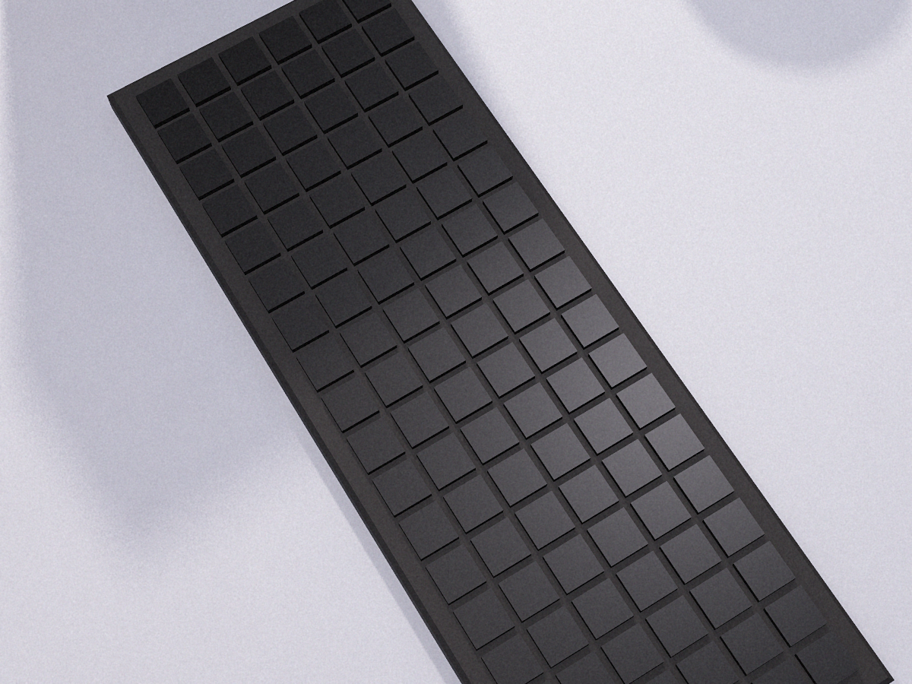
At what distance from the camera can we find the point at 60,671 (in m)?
0.566

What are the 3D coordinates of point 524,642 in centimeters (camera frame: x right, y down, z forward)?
(2.4, 10.6, 55.2)

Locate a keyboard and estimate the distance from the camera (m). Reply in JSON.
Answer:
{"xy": [475, 366], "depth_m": 0.594}

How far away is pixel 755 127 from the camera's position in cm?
64.8

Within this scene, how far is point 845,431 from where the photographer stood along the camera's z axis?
1.964ft

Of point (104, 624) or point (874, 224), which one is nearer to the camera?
point (104, 624)

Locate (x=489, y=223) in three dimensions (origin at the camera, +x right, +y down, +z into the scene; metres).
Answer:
(0.013, -0.046, 0.613)

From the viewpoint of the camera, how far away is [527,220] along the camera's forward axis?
0.615m

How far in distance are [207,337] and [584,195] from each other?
16.2 cm

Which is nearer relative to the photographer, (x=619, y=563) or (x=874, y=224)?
(x=619, y=563)

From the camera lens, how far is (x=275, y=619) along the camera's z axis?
0.573m

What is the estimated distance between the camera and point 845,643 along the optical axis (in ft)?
1.820

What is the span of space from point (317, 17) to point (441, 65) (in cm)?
5.6

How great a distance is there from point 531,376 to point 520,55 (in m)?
0.152

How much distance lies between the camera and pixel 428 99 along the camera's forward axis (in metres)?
0.634

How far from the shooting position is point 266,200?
617mm

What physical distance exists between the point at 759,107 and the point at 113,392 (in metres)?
0.288
